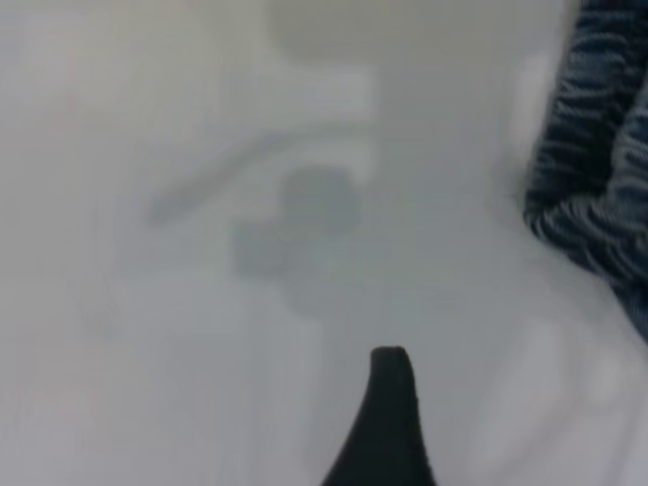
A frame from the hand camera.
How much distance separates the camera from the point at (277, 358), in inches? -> about 8.4 inches
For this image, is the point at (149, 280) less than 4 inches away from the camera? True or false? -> false
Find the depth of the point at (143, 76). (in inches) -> about 7.8 inches
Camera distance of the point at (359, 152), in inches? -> about 7.9 inches
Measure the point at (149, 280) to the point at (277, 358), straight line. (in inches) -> about 2.0 inches
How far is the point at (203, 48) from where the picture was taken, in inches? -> about 7.7 inches
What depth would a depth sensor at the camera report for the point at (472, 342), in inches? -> about 8.2 inches
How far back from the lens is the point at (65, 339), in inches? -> about 8.6 inches
